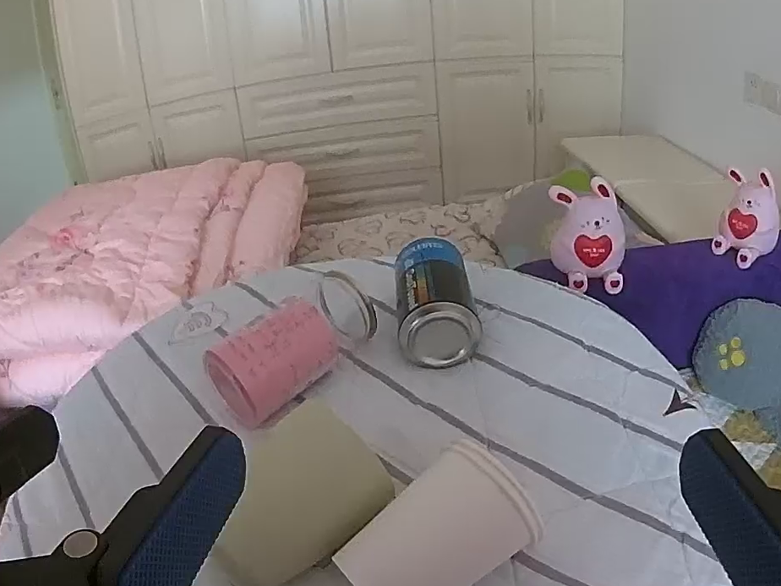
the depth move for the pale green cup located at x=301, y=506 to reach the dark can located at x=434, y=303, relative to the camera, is farther
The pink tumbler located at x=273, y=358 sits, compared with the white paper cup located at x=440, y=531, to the left in the photo.
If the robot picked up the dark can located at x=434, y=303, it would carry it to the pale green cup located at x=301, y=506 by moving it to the left in the frame.
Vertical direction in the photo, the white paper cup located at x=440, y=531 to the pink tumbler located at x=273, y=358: up.
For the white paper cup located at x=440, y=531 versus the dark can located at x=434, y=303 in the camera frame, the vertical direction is down.
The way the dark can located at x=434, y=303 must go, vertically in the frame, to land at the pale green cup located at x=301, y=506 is down.
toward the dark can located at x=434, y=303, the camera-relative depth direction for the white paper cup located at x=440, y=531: farther
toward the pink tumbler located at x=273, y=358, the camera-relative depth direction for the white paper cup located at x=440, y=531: farther
